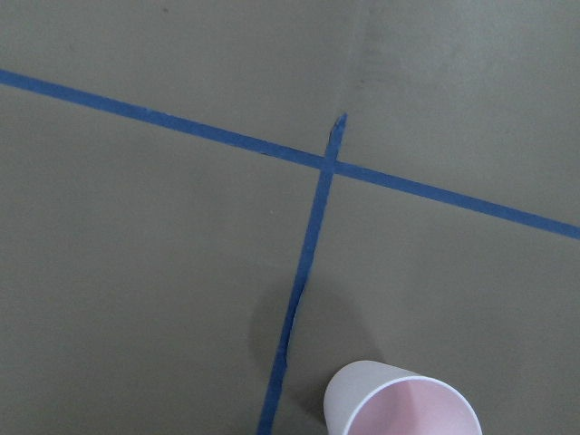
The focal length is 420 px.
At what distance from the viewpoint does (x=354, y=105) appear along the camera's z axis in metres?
0.319

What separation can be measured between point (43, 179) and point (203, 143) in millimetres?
109

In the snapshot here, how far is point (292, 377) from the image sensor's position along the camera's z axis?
0.950 feet

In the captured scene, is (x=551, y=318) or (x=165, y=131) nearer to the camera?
(x=165, y=131)

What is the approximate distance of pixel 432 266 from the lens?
1.027 feet

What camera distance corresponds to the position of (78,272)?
0.912ft

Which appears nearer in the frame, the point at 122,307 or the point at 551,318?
the point at 122,307

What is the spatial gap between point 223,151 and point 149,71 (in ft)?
0.254

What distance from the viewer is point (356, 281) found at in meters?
0.304

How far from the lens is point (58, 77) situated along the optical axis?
29.0 centimetres

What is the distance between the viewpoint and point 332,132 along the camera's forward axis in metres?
0.314

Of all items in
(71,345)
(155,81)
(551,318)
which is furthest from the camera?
(551,318)

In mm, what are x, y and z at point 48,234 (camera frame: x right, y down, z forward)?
(-160, 9, 278)

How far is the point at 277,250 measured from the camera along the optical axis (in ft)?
0.978

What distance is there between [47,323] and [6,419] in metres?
0.063

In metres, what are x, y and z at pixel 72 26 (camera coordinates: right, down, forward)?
(-0.154, -0.136, 0.295)

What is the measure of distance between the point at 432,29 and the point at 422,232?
163 millimetres

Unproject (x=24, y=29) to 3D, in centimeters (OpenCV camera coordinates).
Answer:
(-18.4, -13.2, 29.0)

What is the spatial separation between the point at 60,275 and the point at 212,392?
127 mm

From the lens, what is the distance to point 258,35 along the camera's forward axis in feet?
1.031

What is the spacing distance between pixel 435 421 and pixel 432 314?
7.5 centimetres

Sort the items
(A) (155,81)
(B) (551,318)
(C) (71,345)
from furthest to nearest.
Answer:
(B) (551,318) > (A) (155,81) > (C) (71,345)
